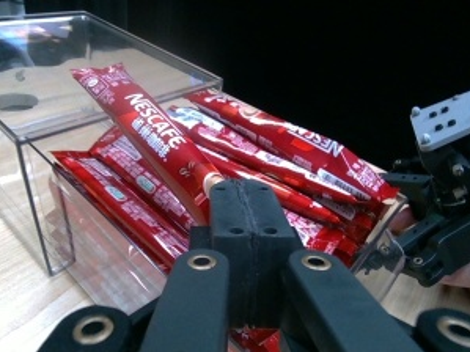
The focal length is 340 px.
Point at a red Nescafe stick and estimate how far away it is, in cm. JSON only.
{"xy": [316, 153], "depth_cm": 19.8}
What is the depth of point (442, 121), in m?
0.22
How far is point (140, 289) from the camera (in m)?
0.16
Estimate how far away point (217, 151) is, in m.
0.20
